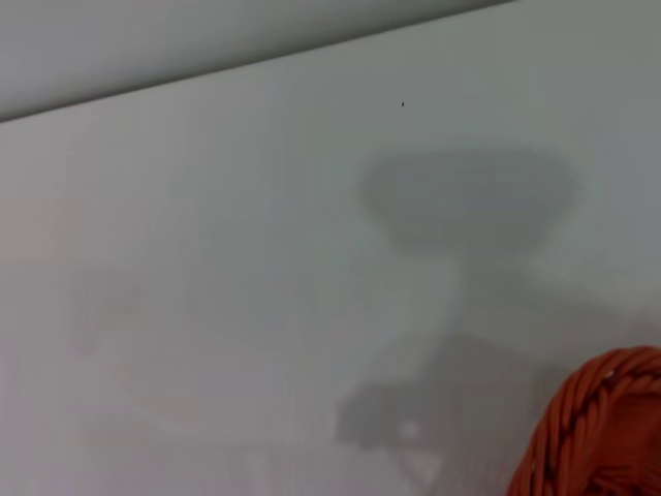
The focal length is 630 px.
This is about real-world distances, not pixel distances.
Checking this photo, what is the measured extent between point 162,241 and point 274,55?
0.143 m

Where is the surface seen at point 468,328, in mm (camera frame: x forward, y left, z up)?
(314, -72, -39)

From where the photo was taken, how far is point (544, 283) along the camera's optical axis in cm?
31.4

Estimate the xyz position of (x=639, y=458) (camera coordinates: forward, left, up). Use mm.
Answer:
(274, -136, -90)

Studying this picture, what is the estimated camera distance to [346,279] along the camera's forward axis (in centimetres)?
33.2

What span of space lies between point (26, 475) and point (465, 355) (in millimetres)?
234

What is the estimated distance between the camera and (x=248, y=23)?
378 millimetres

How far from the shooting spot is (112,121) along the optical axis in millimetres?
383

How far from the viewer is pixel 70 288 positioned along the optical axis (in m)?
0.354

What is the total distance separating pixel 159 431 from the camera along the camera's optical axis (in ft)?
1.064

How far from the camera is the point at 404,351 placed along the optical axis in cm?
31.6

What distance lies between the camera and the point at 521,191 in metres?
0.329

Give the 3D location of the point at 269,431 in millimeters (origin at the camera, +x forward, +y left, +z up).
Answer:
(316, 27, -91)

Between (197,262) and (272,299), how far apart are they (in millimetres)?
48

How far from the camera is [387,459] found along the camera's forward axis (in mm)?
303

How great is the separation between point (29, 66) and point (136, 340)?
0.590 ft

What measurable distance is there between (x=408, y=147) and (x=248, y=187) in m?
0.092

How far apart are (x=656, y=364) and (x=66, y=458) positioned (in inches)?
11.04
